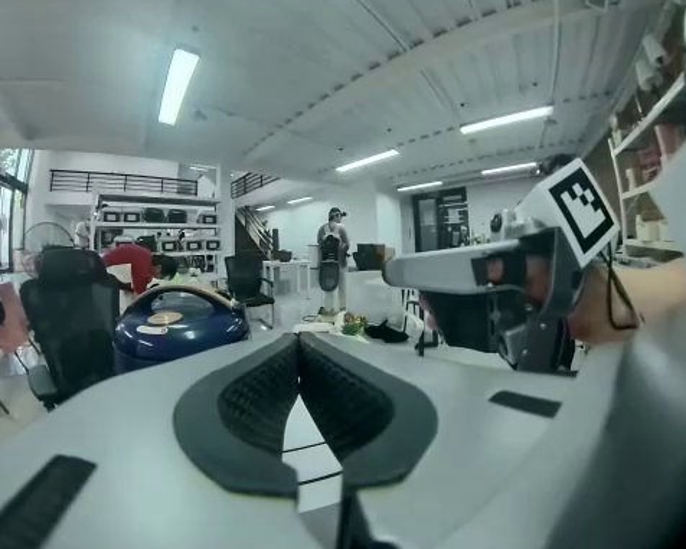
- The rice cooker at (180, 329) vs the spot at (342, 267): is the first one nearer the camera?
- yes
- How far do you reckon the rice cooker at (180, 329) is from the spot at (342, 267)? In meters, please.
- 3.02 meters
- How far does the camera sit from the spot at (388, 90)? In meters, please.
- 1.98 meters
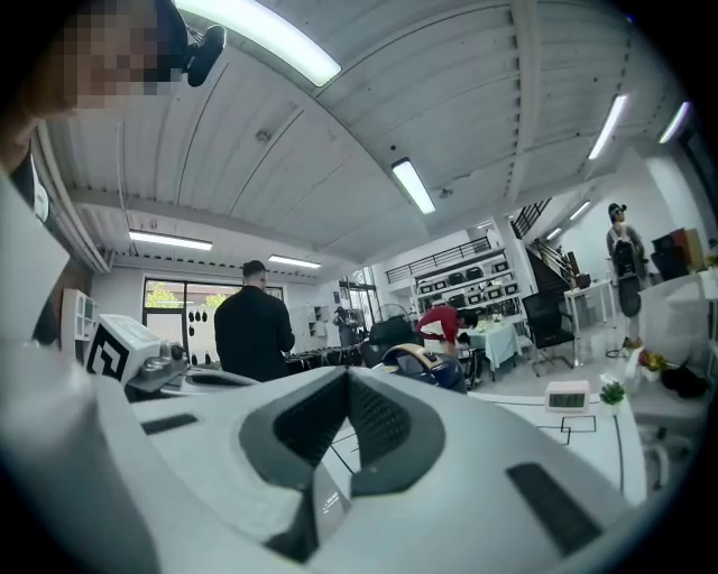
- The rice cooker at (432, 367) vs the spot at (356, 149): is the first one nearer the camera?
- yes
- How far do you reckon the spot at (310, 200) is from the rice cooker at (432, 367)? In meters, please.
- 2.38 meters
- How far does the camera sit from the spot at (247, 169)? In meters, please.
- 1.43 meters
